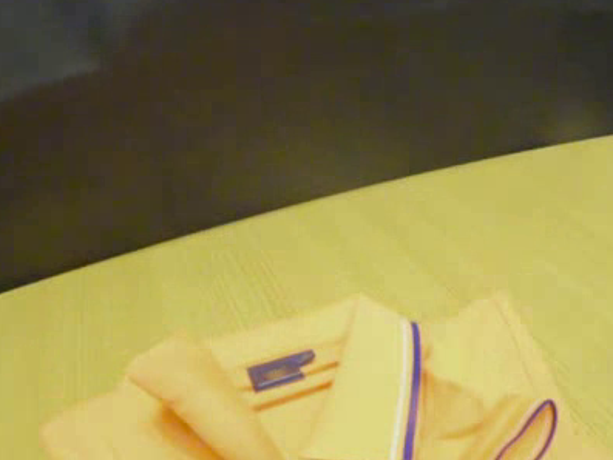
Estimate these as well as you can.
| foreground pick, the spot at [51, 311] vs the spot at [581, 19] | the spot at [51, 311] |
| camera depth of the spot at [405, 304] | 321 millimetres |
| farther of the spot at [88, 74] and the spot at [334, 172] | the spot at [334, 172] |
| viewer distance to the spot at [150, 176] | 422 millimetres |
| depth at the spot at [247, 158] | 443 millimetres |
